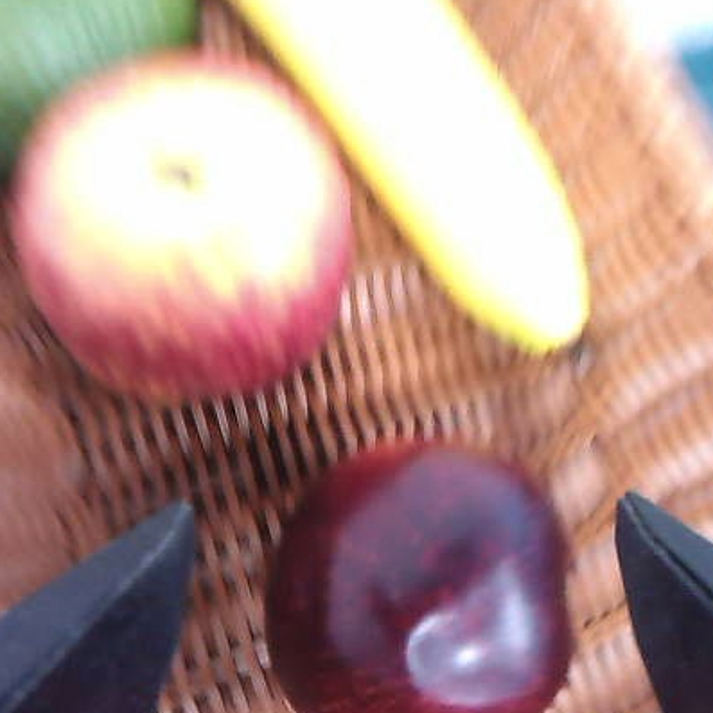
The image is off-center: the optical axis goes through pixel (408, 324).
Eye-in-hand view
Operator: The banana's position minus the fingertip position, in camera axes x right, y down, z forward, units of centimetres: what is it?
Robot: (-0.6, -8.5, 7.0)
Operator: Please determine the vector pointing from the gripper's fingertips to the red-yellow apple, with components in centimetres along the camera axes (x right, y down, z forward).
Robot: (-4.3, -4.8, 3.0)
Operator: Please report the offset of the plum from the fingertips as a signed x, y, z triple in centimetres along the camera axes x right, y down, z forward.
Robot: (0.1, 1.7, 1.7)
